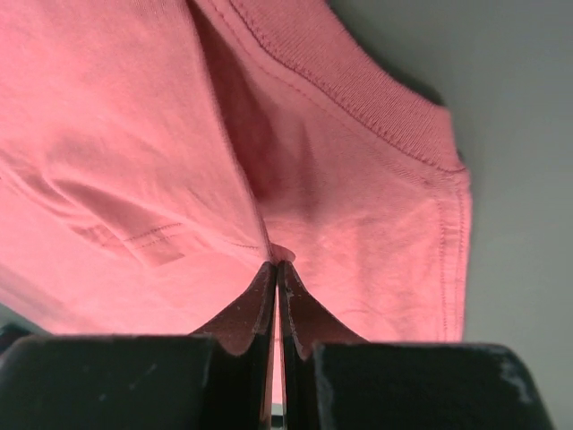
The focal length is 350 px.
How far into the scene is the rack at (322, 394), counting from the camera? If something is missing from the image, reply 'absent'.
absent
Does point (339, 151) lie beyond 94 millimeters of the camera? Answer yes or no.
Yes
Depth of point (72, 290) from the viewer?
372 millimeters
